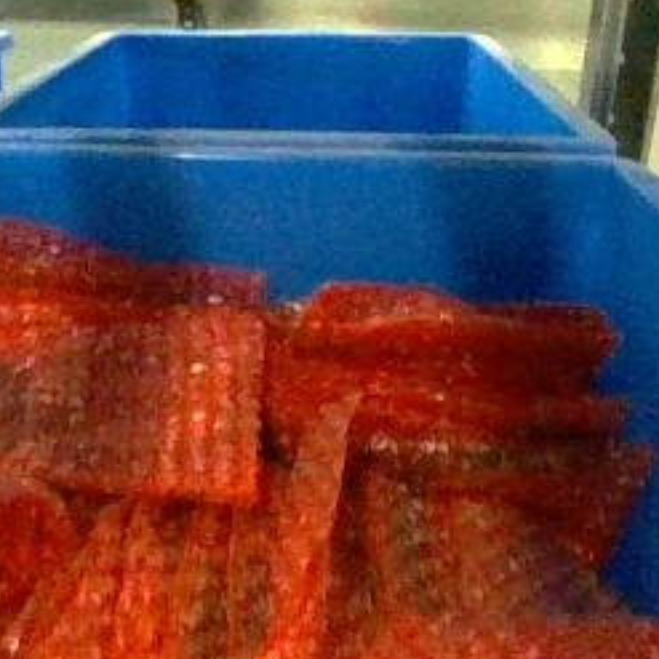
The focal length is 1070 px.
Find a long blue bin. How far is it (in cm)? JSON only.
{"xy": [140, 86], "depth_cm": 94.8}
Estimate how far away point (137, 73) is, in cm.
94.5
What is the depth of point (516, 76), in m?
0.748
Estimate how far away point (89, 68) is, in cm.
84.0
